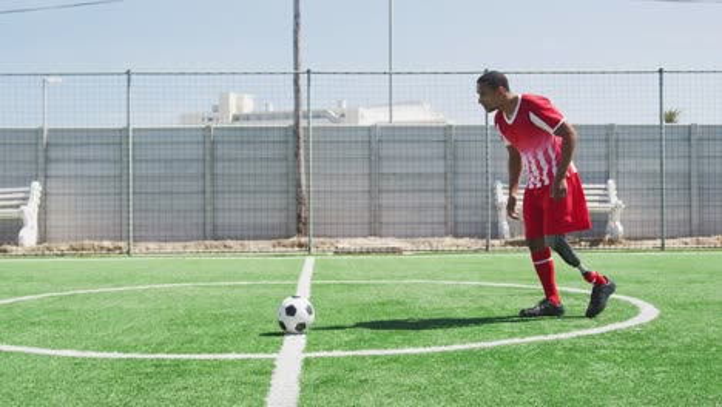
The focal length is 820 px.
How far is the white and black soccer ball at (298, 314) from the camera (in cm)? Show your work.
Endpoints: (296, 295), (296, 334)
True span ≈ 22.2 cm
Apparent span = 334 − 295 = 39 px
Depth = focal length × true span ÷ apparent span = 820 × 22.2 ÷ 39 = 466.8 cm
